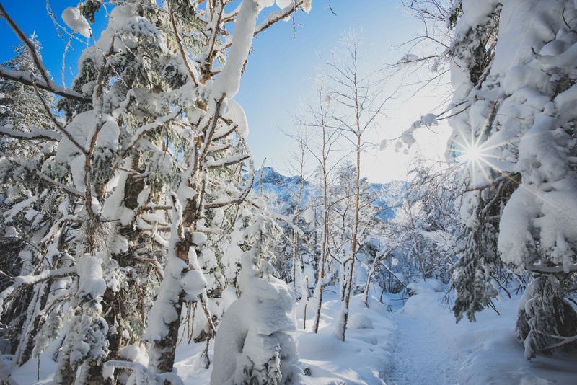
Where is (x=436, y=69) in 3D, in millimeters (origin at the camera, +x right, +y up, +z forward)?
(3013, 2500, 4973)

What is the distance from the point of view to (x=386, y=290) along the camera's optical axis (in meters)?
33.5

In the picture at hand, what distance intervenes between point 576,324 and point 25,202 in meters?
15.3

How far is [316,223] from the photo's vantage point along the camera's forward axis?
17.8 m

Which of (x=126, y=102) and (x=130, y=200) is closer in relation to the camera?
(x=126, y=102)

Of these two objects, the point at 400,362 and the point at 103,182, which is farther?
the point at 400,362

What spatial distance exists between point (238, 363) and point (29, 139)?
14.8ft

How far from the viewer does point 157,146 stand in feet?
15.3

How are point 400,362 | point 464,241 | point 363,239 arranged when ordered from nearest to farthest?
point 464,241 → point 400,362 → point 363,239

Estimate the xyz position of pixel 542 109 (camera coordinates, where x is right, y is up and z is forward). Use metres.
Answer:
(2.60, 0.85, 2.51)

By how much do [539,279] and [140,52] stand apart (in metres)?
9.31

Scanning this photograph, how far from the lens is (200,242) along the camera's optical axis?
3.46 metres

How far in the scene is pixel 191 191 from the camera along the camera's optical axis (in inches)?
137

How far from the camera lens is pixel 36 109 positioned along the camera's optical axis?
12.4 metres

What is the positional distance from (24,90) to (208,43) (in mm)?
15507

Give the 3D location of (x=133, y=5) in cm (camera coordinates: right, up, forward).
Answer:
(-257, 311, 407)

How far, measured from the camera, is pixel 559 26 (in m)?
2.79

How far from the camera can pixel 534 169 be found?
243 cm

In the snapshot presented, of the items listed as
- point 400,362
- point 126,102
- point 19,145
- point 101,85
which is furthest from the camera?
point 19,145

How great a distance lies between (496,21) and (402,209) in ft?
70.5

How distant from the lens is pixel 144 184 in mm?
4934

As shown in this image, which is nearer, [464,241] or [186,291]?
[186,291]

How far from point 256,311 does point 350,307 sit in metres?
17.7
